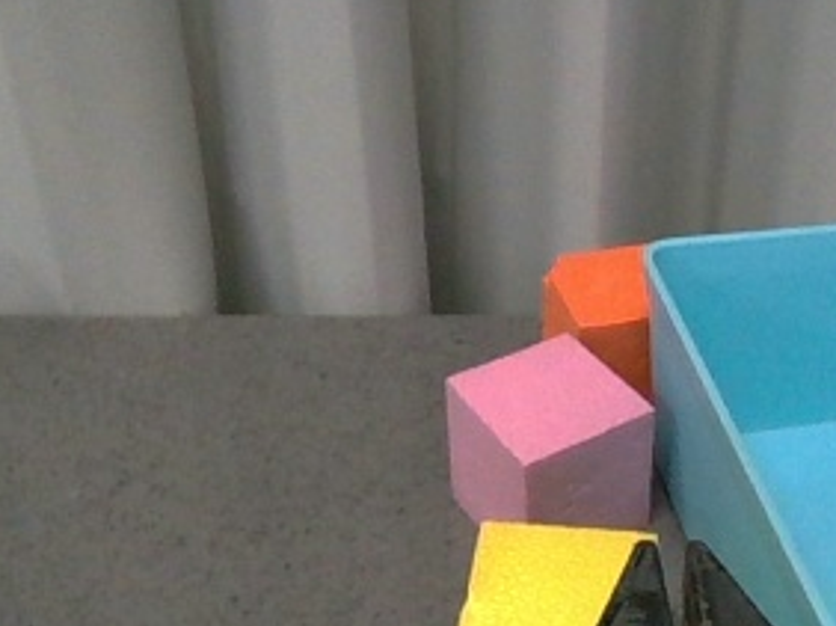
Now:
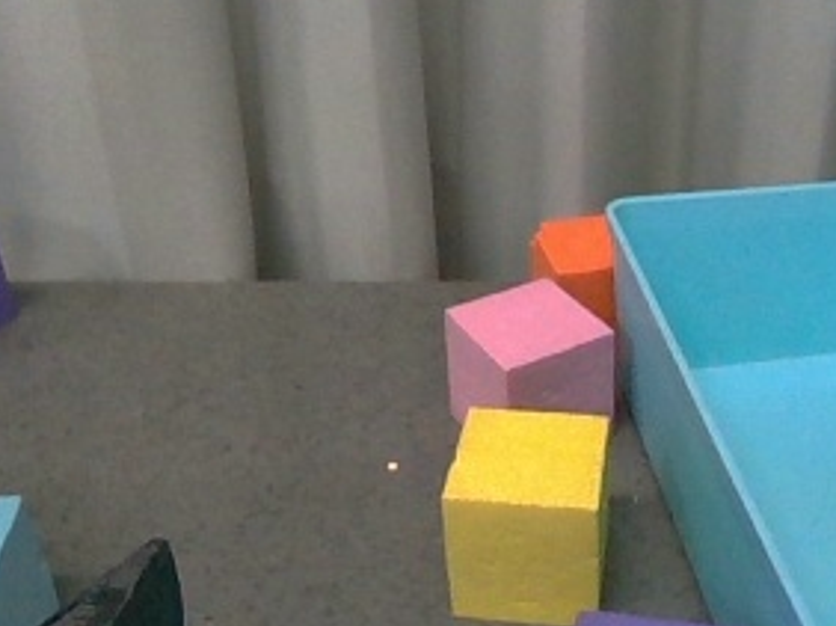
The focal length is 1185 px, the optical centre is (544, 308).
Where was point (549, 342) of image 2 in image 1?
[576, 427]
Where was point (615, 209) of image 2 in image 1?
[652, 252]
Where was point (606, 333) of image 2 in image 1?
[644, 410]
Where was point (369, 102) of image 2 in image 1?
[348, 110]
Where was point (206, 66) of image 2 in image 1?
[152, 67]
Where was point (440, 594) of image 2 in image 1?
out of view
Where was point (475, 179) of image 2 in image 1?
[473, 195]
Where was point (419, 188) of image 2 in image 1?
[408, 208]
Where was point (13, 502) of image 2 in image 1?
out of view
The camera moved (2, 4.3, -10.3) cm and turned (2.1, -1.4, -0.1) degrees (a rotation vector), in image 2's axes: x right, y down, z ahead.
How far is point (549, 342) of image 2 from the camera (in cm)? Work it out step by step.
Match in image 1: (576, 427)
Lens distortion: small
With the camera's turn undone = (576, 427) rotated by (-2.1, 1.4, 0.1) degrees = (605, 471)
Disparity in y = 471 - 342 = 129 px
Pixels from centre = 471 - 308 = 163 px
Depth = (focal length * move down - pixels from centre * move ahead) / disparity = (1185 * 4.3 - 163 * (-10.3)) / 129 = (5095.5 - (-1678.9)) / 129 = 6774.4 / 129 = 52.5 cm
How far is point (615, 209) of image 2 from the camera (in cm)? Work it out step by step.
Match in image 1: (652, 252)
Lens distortion: small
With the camera's turn undone = (652, 252) rotated by (-2.1, 1.4, 0.1) degrees = (681, 296)
Disparity in y = 296 - 209 = 87 px
Pixels from centre = 296 - 308 = -12 px
Depth = (focal length * move down - pixels from centre * move ahead) / disparity = (1185 * 4.3 - (-12) * (-10.3)) / 87 = (5095.5 - 123.6) / 87 = 4971.9 / 87 = 57.1 cm
